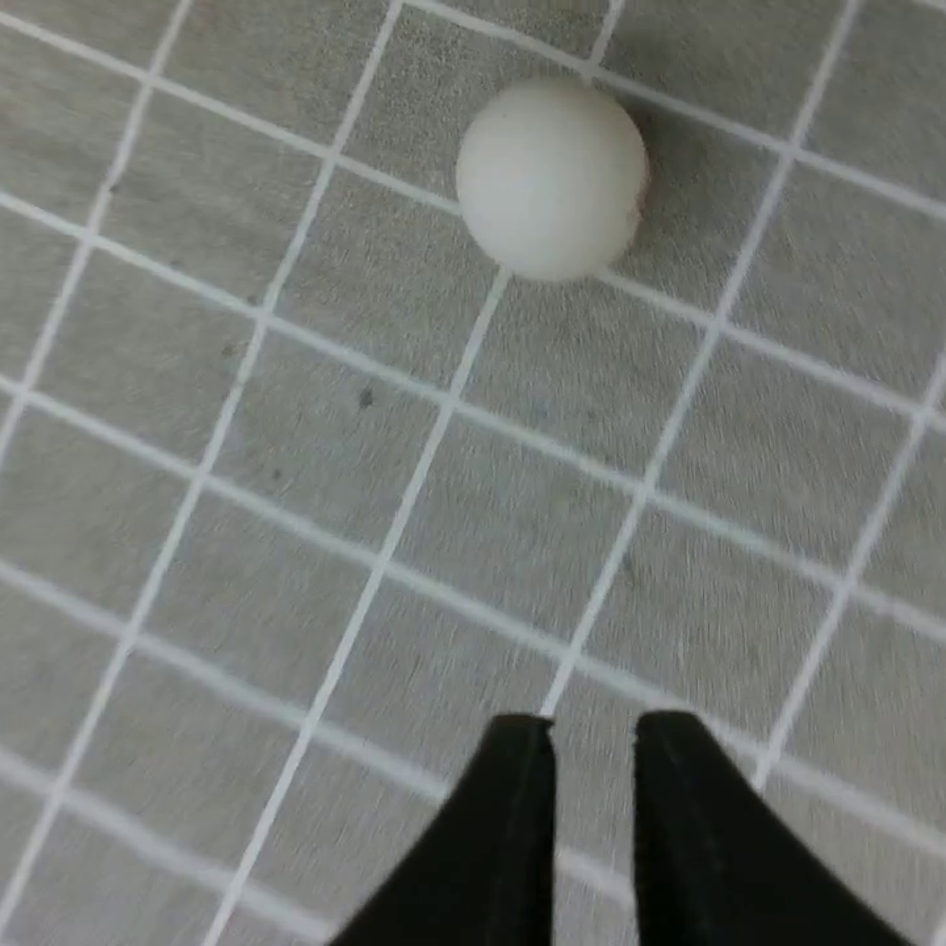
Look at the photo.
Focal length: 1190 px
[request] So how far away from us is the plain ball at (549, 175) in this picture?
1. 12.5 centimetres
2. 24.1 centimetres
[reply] 2. 24.1 centimetres
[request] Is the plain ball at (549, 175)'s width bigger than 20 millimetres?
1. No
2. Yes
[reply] 2. Yes
